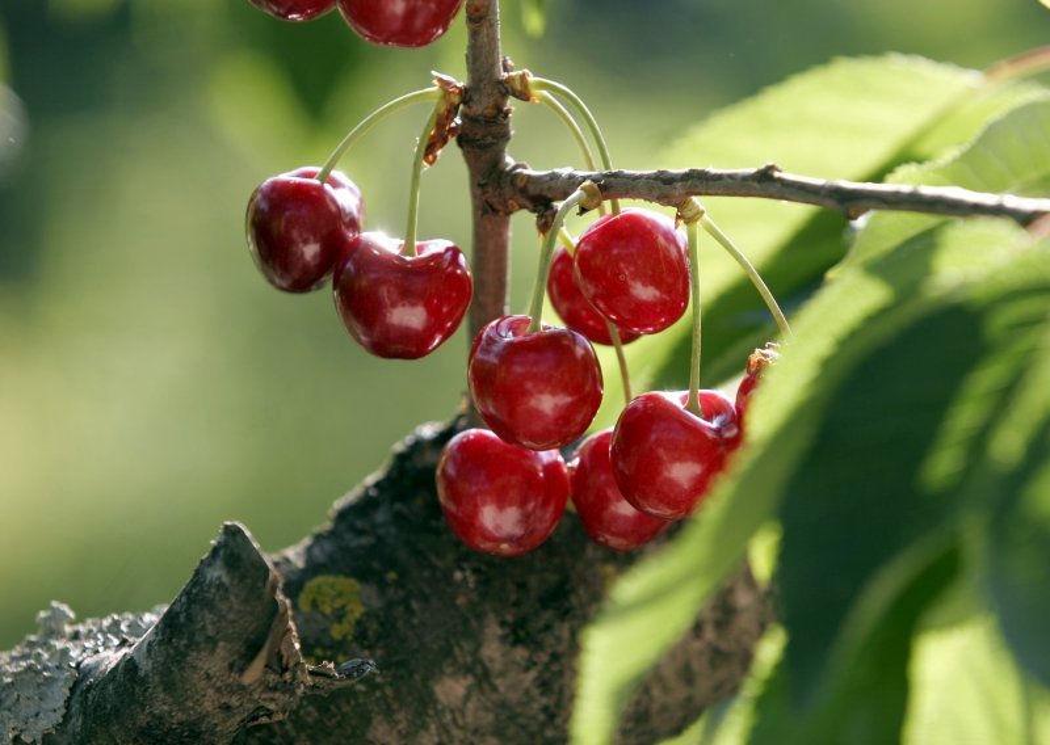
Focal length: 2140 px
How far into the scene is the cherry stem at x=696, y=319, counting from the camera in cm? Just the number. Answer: 35.6
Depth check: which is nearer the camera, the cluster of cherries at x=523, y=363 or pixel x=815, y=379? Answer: pixel x=815, y=379
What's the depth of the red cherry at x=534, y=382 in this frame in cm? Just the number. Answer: 35.4
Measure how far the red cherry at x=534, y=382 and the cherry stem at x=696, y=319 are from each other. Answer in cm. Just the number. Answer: 2.9
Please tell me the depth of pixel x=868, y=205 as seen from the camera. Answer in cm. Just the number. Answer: 30.0
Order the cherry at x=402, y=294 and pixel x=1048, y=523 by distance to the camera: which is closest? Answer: pixel x=1048, y=523
